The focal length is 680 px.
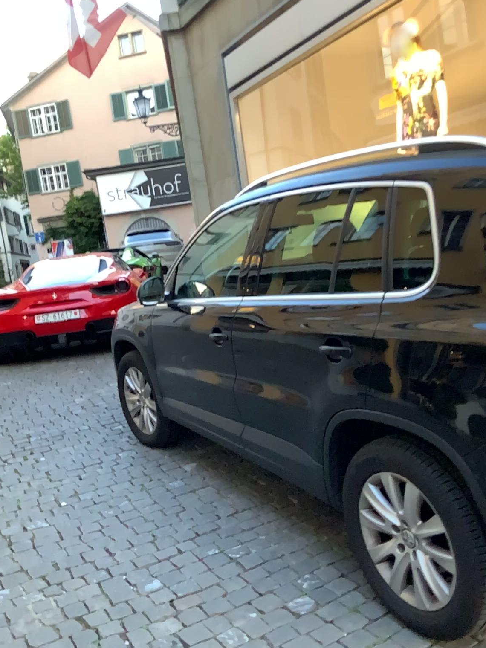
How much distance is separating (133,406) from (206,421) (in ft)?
3.59

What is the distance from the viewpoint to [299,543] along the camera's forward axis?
9.93 ft

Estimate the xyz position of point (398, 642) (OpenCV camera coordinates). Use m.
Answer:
(0.52, 1.07, 2.27)

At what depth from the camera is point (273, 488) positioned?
367 cm

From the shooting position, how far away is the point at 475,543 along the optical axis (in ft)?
6.55

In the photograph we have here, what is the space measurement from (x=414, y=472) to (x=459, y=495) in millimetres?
169

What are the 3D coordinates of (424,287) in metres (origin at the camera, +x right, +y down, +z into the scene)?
(0.58, -0.12, 2.17)

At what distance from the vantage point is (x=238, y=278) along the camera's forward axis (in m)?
3.10

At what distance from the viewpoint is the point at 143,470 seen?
4127 mm

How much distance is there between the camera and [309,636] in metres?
2.35

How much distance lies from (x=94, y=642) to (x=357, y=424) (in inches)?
48.8

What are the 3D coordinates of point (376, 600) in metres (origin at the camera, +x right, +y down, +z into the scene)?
(0.49, 1.01, 2.46)

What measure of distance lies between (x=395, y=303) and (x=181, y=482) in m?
2.09

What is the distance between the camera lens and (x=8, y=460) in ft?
14.9

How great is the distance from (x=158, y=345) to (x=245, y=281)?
100 cm

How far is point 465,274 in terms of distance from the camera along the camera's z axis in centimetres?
204

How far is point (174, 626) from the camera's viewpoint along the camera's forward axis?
8.10 ft

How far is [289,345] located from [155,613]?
115cm
